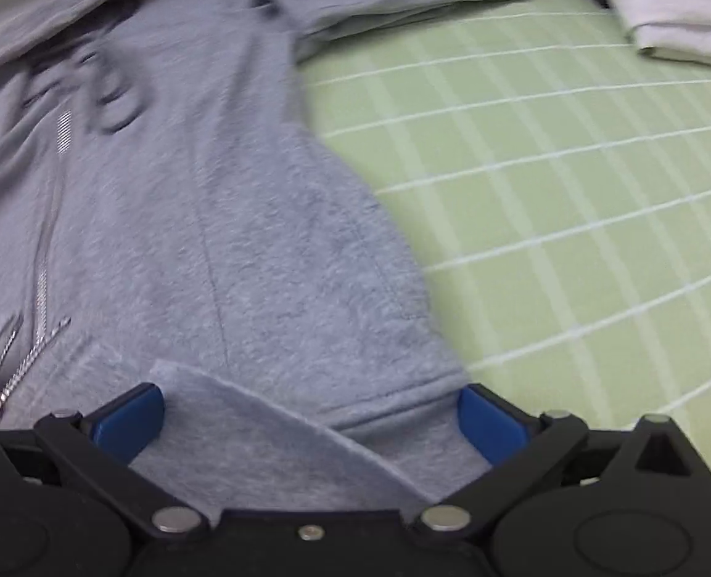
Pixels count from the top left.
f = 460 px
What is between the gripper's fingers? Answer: The lower part of a grey fabric garment is between the fingers.
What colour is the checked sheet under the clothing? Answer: Light green with white lines
What's the distance to the zipper seen at (44, 278) from the camera position? Round it. Use a full sentence. Answer: In camera coordinates, the zipper seen at (44, 278) has a depth of 17 centimeters.
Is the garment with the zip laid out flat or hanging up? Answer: It is laid out mostly flat on the sheet.
